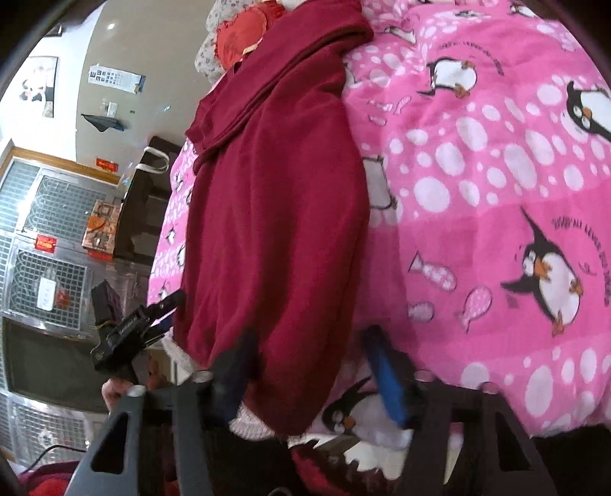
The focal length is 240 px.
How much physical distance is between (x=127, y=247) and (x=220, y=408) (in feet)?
7.615

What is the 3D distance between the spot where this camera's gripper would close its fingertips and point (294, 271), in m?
0.039

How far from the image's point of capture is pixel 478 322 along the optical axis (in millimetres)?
82

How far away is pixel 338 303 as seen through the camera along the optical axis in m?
0.113

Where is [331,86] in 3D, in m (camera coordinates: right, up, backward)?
(0.020, 0.159, -0.156)

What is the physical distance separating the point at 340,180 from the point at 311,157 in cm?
3.6

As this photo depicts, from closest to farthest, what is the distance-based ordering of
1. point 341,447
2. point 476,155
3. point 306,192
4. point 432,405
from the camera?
point 432,405 < point 476,155 < point 306,192 < point 341,447

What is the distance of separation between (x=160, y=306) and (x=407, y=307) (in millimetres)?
277

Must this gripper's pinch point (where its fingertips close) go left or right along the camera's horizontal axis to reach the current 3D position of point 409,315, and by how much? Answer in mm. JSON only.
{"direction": "right", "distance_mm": 47}

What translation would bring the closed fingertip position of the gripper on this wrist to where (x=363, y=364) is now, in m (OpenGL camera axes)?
(0.028, -0.013, 0.014)

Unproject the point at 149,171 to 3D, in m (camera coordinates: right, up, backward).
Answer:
(-1.205, 0.760, -1.380)

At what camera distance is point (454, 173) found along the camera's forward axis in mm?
97

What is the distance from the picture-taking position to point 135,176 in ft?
4.380

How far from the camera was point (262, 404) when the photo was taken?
0.103 metres

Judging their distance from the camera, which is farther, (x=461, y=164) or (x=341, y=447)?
(x=341, y=447)

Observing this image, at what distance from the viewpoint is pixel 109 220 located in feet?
5.175

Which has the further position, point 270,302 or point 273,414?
point 270,302

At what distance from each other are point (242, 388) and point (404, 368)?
2.57 inches

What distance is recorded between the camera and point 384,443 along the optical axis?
0.099 meters

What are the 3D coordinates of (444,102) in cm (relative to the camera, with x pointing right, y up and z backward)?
(8.3, 10.2, -9.7)

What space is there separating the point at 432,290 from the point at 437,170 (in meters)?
0.064

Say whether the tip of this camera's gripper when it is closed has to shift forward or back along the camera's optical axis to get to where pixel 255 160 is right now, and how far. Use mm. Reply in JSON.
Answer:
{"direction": "forward", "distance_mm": 38}

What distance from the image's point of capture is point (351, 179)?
12.7 cm

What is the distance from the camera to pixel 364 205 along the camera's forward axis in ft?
0.397

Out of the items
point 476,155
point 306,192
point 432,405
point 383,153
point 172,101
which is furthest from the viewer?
point 172,101

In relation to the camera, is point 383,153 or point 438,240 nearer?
point 438,240

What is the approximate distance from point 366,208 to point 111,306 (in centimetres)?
33.8
